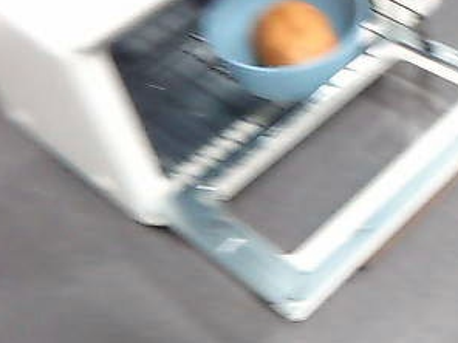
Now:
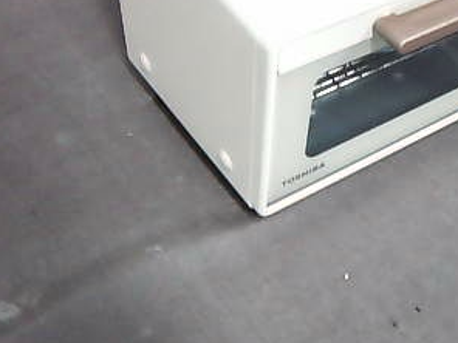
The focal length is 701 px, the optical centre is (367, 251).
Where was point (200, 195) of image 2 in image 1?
[104, 225]
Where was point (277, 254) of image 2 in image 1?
[186, 257]
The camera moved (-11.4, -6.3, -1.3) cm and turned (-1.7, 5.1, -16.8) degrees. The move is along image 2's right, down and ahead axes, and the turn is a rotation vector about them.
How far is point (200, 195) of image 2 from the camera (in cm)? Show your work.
In image 1: (104, 225)
Lens distortion: small
Corrected for the turn = (104, 225) rotated by (1.7, -5.1, 16.8) degrees = (53, 116)
Shift in x = 53 - 200 = -147 px
Pixels from centre = 53 - 367 = -314 px
Depth = (focal length * move right - pixels from centre * move ahead) / shift = (701 * (-11.4) - (-314) * (-1.3)) / (-147) = (-7991.4 - 408.2) / (-147) = -8399.6 / (-147) = 57.1 cm
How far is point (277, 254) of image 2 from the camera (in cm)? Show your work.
In image 1: (186, 257)
Lens distortion: small
Corrected for the turn = (186, 257) rotated by (1.7, -5.1, 16.8) degrees = (128, 173)
Shift in x = 128 - 277 = -149 px
Pixels from centre = 128 - 367 = -239 px
Depth = (focal length * move right - pixels from centre * move ahead) / shift = (701 * (-11.4) - (-239) * (-1.3)) / (-149) = (-7991.4 - 310.7) / (-149) = -8302.1 / (-149) = 55.7 cm
